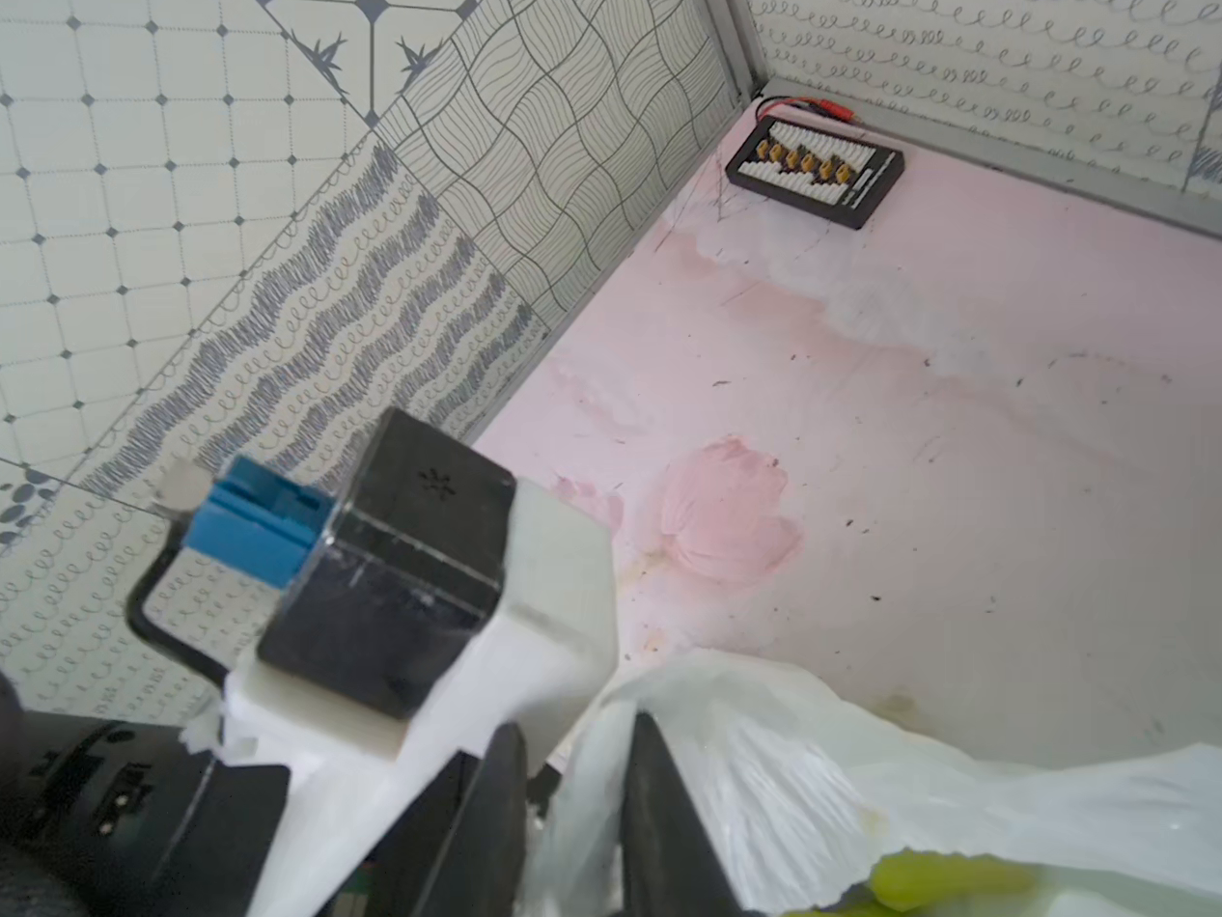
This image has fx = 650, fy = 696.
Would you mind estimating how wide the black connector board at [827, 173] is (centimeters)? Something like 7 cm.
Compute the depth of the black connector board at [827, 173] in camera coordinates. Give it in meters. It's about 0.57 m away.
